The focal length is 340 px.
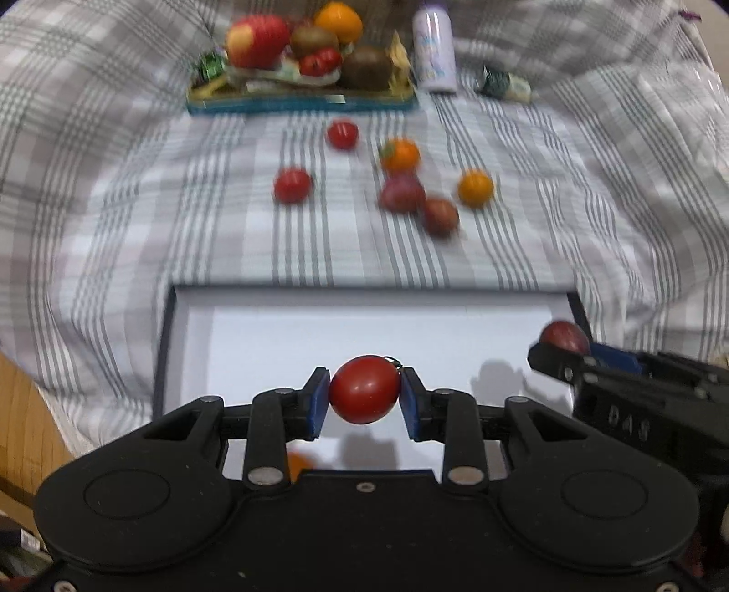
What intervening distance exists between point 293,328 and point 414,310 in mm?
99

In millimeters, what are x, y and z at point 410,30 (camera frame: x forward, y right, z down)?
(462, 77, -476)

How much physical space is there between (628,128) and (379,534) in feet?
2.024

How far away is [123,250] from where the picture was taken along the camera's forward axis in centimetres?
25.3

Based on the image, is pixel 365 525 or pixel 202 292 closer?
pixel 365 525

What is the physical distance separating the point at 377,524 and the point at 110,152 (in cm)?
43.7

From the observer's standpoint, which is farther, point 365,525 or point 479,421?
point 479,421

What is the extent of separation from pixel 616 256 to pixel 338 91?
0.402 metres

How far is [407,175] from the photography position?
30.4cm

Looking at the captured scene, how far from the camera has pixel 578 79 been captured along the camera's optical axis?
1.389 feet

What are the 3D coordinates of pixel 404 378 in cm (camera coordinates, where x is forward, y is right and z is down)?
(13.4, 1.5, 3.2)

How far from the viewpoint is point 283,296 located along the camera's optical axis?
25.8cm

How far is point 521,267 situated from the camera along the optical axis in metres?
0.316

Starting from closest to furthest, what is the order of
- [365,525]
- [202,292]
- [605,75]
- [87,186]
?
[365,525] < [202,292] < [87,186] < [605,75]

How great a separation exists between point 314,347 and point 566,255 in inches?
11.53

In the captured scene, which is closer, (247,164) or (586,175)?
(247,164)

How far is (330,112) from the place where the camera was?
1.256 feet

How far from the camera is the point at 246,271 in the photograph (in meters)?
0.266

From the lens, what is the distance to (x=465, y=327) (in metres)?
0.279

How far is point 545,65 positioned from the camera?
0.445m

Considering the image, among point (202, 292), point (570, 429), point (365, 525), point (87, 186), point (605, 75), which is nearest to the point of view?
point (365, 525)

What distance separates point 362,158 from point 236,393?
271mm

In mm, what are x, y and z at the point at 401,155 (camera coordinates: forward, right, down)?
(323, 34, -144)
